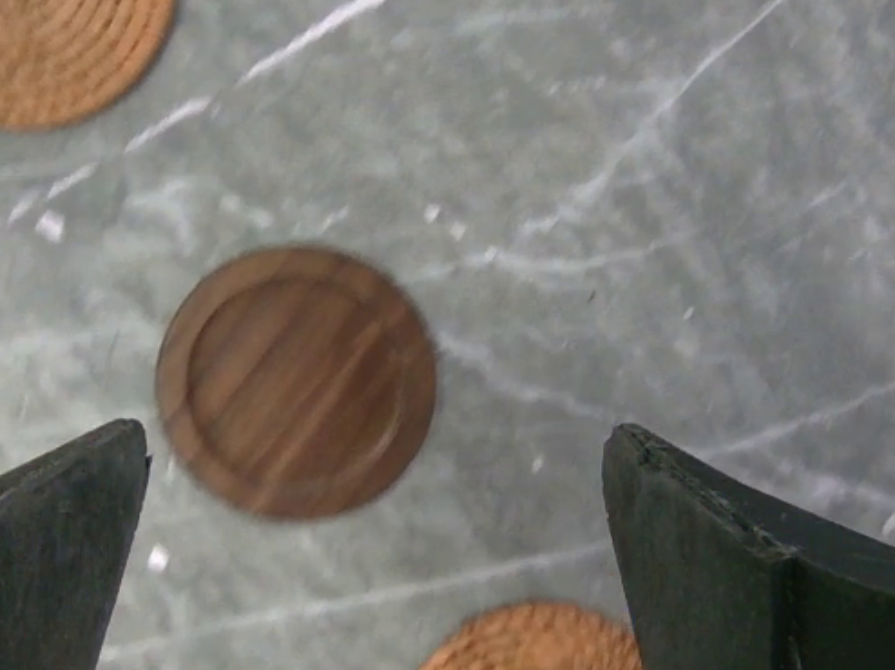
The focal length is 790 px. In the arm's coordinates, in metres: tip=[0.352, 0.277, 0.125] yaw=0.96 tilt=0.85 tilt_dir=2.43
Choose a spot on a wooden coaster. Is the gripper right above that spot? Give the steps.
Wooden coaster: pixel (296, 372)
Where the gripper would land: (348, 390)
Error right in the image ~ -0.017 m
Error up in the image ~ 0.007 m
Image right, in the arm's axes = (cos(yaw), sin(yaw)) = (cos(0.96), sin(0.96)) = (0.574, 0.819)
Image up, in the arm's axes = (-sin(yaw), cos(yaw)) = (-0.819, 0.574)
Move = error right * image right + error up * image up = -0.017 * (0.574, 0.819) + 0.007 * (-0.819, 0.574) = (-0.015, -0.010) m
New position = tip + move = (0.352, 0.277) + (-0.015, -0.010) = (0.337, 0.267) m
Length of the move = sqrt((-0.015)**2 + (-0.010)**2) = 0.018 m
Lined up (within 0.02 m)? 0.018 < 0.02, so yes
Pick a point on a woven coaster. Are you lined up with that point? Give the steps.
Woven coaster: pixel (8, 4)
Where the gripper would land: (348, 390)
Error right in the image ~ -0.103 m
Error up in the image ~ 0.118 m
Image right, in the arm's axes = (cos(yaw), sin(yaw)) = (cos(0.96), sin(0.96)) = (0.574, 0.819)
Image up, in the arm's axes = (-sin(yaw), cos(yaw)) = (-0.819, 0.574)
Move = error right * image right + error up * image up = -0.103 * (0.574, 0.819) + 0.118 * (-0.819, 0.574) = (-0.156, -0.017) m
New position = tip + move = (0.352, 0.277) + (-0.156, -0.017) = (0.196, 0.260) m
Length of the move = sqrt((-0.156)**2 + (-0.017)**2) = 0.157 m
Lined up (within 0.02 m)? 0.157 >= 0.02, so no
